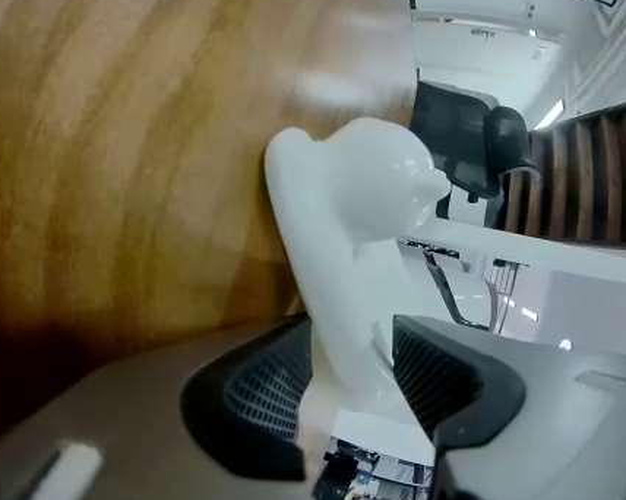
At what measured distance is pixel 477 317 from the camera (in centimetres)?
97.7

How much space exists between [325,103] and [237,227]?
0.241 ft

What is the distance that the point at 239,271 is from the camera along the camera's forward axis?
0.077 m

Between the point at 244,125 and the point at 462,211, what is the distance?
5.601ft

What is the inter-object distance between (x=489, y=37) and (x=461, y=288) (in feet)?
9.948

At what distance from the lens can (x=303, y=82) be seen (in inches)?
2.93

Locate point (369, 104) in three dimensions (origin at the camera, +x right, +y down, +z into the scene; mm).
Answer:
(40, -111, 141)

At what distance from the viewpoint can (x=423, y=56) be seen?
2103 millimetres

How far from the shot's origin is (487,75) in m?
1.906

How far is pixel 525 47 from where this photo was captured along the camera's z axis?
1187 mm

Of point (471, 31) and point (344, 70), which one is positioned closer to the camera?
point (344, 70)

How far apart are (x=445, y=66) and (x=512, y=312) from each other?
6.195 m

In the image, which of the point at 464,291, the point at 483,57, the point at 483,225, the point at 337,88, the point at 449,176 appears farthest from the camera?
the point at 483,57

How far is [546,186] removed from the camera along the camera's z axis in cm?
140.6

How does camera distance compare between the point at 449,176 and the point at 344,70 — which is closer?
the point at 344,70

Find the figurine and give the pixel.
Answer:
(357, 227)

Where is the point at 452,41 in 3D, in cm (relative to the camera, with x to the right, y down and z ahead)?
(170.2, -262.3, 167.2)

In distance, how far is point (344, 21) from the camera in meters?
0.079
